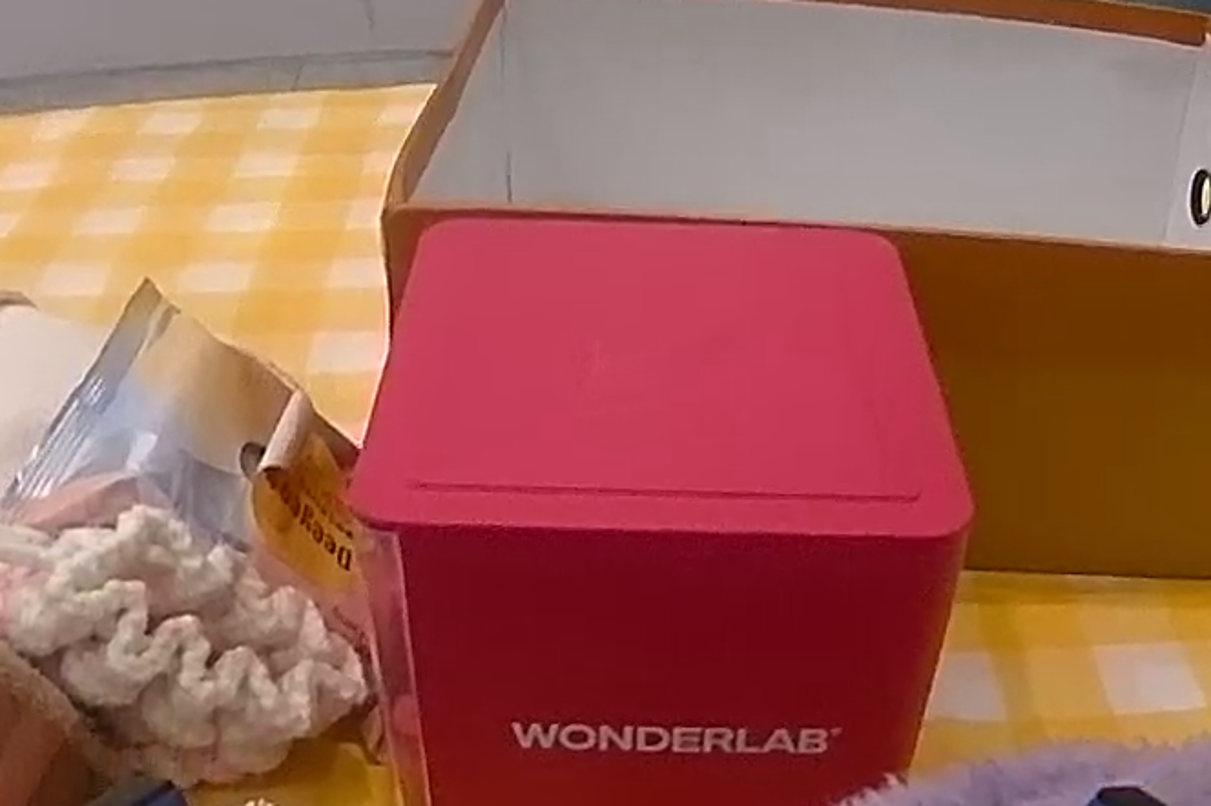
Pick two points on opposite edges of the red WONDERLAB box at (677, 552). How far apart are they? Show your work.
Physical size ≈ 10.7 cm
Opposite edges: (362, 552), (960, 552)
Size in the image = 960 − 362 = 598 px
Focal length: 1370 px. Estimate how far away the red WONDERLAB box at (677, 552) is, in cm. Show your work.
Depth = focal length × physical size ÷ size in the image = 1370 × 10.7 ÷ 598 = 24.5 cm
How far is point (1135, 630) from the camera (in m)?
0.378
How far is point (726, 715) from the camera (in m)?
0.266
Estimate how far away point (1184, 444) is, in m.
0.363
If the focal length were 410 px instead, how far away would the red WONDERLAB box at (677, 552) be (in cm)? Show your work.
Depth = focal length × physical size ÷ size in the image = 410 × 10.7 ÷ 598 = 7.3 cm
